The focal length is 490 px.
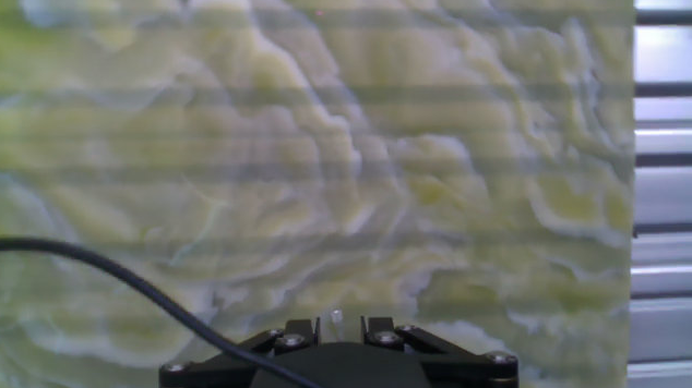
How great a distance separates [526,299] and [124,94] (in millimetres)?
243

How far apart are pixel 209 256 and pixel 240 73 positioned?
0.321ft

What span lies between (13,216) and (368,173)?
18.3 centimetres

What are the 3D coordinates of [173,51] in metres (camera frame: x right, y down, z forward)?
(-0.089, -0.073, 0.253)

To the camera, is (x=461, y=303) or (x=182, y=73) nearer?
(x=182, y=73)

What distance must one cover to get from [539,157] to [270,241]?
0.156 metres

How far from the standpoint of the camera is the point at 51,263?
0.839ft

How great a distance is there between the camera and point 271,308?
268mm

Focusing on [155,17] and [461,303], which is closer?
[155,17]

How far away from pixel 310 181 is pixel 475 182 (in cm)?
9.1

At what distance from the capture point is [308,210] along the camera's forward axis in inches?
10.45

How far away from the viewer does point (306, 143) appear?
0.263 m

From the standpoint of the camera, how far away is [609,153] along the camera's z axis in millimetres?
278

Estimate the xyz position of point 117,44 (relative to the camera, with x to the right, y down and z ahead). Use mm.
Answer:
(-116, -76, 251)

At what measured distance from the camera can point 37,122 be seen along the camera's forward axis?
25.0 cm

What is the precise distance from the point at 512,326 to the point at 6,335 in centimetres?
27.1

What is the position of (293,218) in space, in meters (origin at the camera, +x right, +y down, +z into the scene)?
(-0.028, 0.013, 0.265)

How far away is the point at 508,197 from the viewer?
0.900ft

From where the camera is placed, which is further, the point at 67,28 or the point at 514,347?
the point at 514,347

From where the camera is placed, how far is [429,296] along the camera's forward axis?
10.82 inches

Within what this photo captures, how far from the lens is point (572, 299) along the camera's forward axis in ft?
0.926
